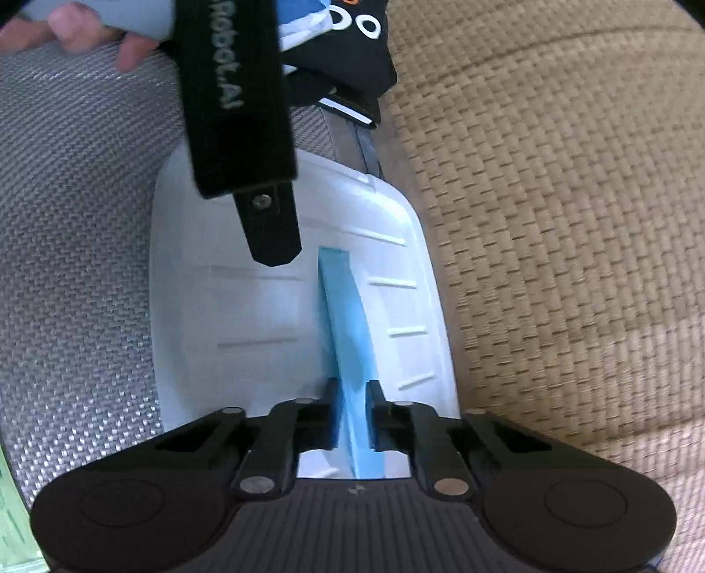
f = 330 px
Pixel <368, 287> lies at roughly 18 centimeters from the camera.
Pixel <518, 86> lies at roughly 20 centimeters from the camera.
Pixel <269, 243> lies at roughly 11 centimeters from the camera.
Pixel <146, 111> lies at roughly 12 centimeters from the camera.
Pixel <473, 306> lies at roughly 25 centimeters from the camera.
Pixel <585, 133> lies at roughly 18 centimeters from the camera.
